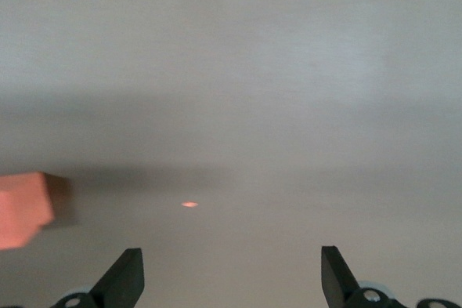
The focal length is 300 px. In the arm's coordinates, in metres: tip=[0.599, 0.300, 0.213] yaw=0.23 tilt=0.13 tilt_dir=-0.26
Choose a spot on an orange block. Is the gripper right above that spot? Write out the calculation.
Orange block: at (27, 210)
Spot straight below the gripper: (222, 159)
Gap right in the image: about -0.203 m
Gap up in the image: about -0.035 m
Image right, in the arm's axes = (cos(yaw), sin(yaw)) = (cos(0.23), sin(0.23)) = (0.974, 0.228)
Image up, in the arm's axes = (-sin(yaw), cos(yaw)) = (-0.228, 0.974)
Move = gap right * image right + gap up * image up = -0.203 * (0.974, 0.228) + (-0.035) * (-0.228, 0.974) = (-0.190, -0.080) m
Goal = tip + move = (0.599, 0.300) + (-0.190, -0.080) = (0.409, 0.220) m
Distance to move = sqrt((-0.190)^2 + (-0.080)^2) = 0.206 m
Lined up (within 0.02 m)? 0.206 >= 0.02, so no
